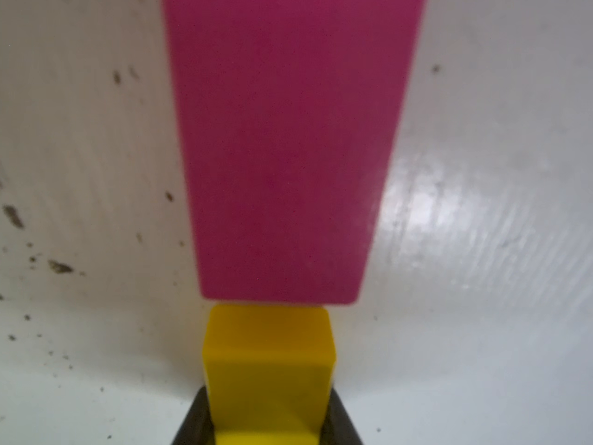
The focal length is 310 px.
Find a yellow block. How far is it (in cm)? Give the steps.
Position in the image: (266, 364)
Opposite edges: (207, 393), (329, 395)
Apparent size = sqrt((329 - 207)^2 + (395 - 393)^2) = 122 px
Real size ≈ 2.8 cm
Distance = focal length * real size / apparent size = 310 * 2.8 / 122 = 7.1 cm
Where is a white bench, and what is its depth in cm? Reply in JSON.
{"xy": [16, 144], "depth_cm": 5.6}
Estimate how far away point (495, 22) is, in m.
0.045
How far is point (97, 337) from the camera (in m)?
0.084
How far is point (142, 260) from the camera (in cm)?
7.0
